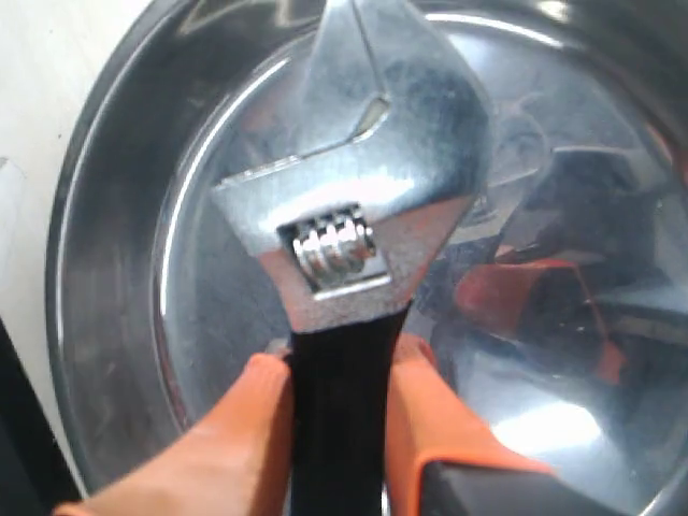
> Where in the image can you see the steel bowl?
(109, 270)
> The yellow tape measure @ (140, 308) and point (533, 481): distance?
yellow tape measure not found
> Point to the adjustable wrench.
(355, 194)
